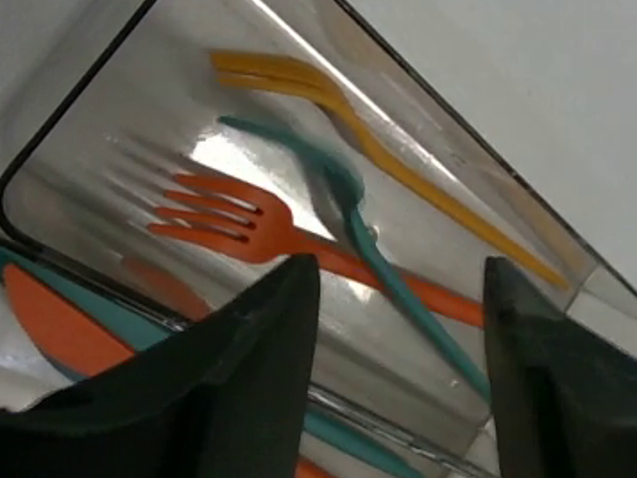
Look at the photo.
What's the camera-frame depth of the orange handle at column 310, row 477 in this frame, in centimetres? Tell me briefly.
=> Depth: 24.7 centimetres.
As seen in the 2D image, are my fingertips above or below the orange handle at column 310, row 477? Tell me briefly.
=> The fingertips appear above the orange handle at column 310, row 477 in the 2D image.
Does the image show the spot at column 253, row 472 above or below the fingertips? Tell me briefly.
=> In the image, the spot at column 253, row 472 is below the fingertips.
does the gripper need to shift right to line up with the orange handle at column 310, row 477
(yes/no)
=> no
